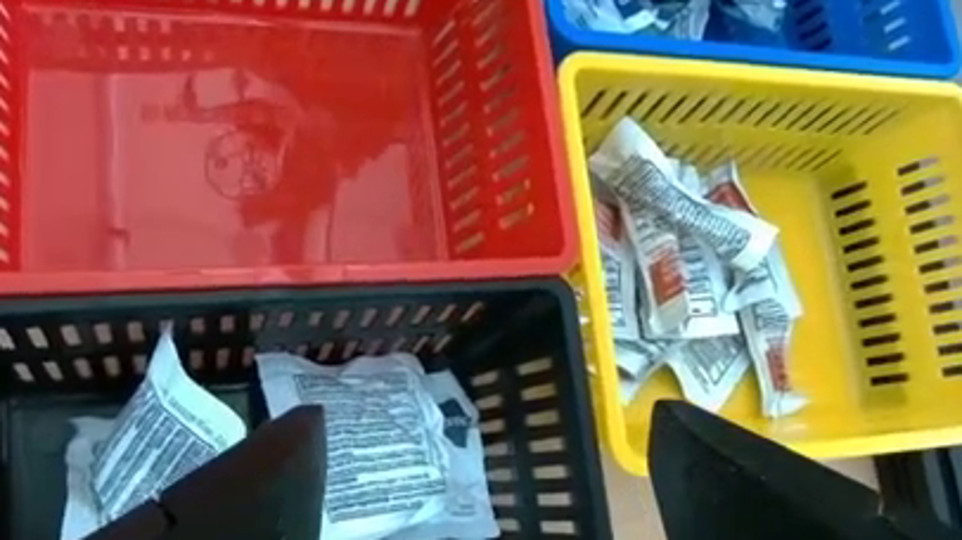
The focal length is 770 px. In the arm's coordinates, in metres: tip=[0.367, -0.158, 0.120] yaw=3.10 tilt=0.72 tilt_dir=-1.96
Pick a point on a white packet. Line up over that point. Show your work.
White packet: at (385, 422)
Spot straight below the gripper: (354, 480)
Gap right in the picture: about 0.007 m
Gap up in the picture: about 0.014 m
Picture right, in the arm's axes = (cos(yaw), sin(yaw)) = (cos(3.10), sin(3.10)) = (-0.999, 0.042)
Picture up, in the arm's axes = (-sin(yaw), cos(yaw)) = (-0.042, -0.999)
Move = gap right * picture right + gap up * picture up = 0.007 * (-0.999, 0.042) + 0.014 * (-0.042, -0.999) = (-0.008, -0.014) m
Target = tip + move = (0.367, -0.158) + (-0.008, -0.014) = (0.359, -0.172) m
Distance to move = sqrt((-0.008)^2 + (-0.014)^2) = 0.016 m
Lined up before the move (within 0.02 m)? 0.016 < 0.02, so yes
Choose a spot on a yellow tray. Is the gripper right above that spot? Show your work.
Yellow tray: at (858, 150)
Spot straight below the gripper: (354, 480)
Gap right in the picture: about 0.181 m
Gap up in the picture: about 0.121 m
Picture right, in the arm's axes = (cos(yaw), sin(yaw)) = (cos(3.10), sin(3.10)) = (-0.999, 0.042)
Picture up, in the arm's axes = (-sin(yaw), cos(yaw)) = (-0.042, -0.999)
Move = gap right * picture right + gap up * picture up = 0.181 * (-0.999, 0.042) + 0.121 * (-0.042, -0.999) = (-0.186, -0.113) m
Target = tip + move = (0.367, -0.158) + (-0.186, -0.113) = (0.181, -0.271) m
Distance to move = sqrt((-0.186)^2 + (-0.113)^2) = 0.218 m
Lined up (within 0.02 m)? 0.218 >= 0.02, so no
